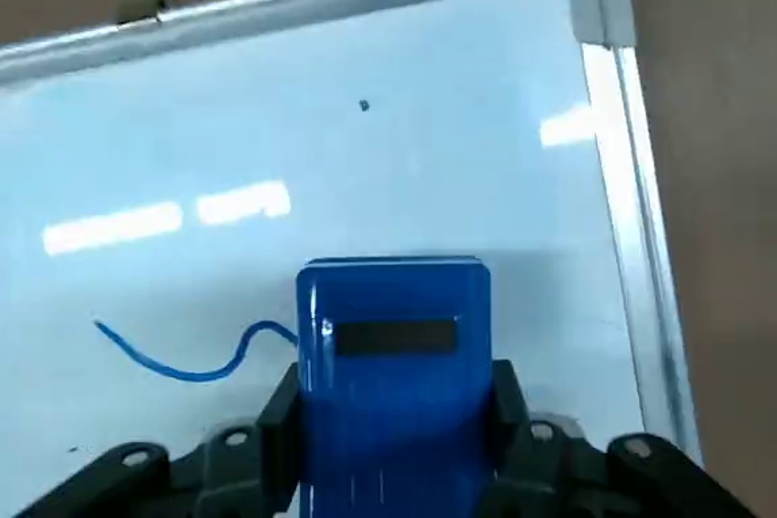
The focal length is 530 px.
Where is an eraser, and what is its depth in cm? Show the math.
Pixel: (392, 341)
Endpoints: (302, 388), (491, 384)
Apparent size = √((491 - 302)² + (388 - 384)²) = 189 px
Actual size ≈ 4.7 cm
Depth = focal length · actual size / apparent size = 530 · 4.7 / 189 = 13.2 cm
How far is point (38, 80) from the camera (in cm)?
20.5
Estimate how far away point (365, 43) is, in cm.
18.8
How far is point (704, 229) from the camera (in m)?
0.182
